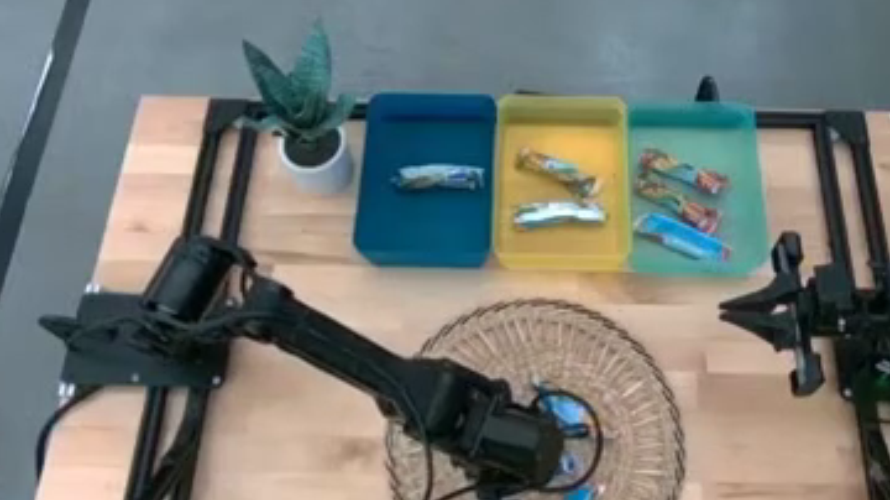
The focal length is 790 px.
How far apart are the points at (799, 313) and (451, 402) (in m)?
0.408
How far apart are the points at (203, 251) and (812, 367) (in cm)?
61.3
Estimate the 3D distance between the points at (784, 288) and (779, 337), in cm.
5.7
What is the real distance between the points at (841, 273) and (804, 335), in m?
0.084
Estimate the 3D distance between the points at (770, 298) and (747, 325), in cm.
3.9
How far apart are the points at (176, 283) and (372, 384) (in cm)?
19.1
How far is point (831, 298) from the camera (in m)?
0.807
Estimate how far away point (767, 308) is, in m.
0.906
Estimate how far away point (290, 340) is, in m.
0.679
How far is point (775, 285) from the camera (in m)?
0.878
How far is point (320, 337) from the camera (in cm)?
69.4
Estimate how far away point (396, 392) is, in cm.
72.1
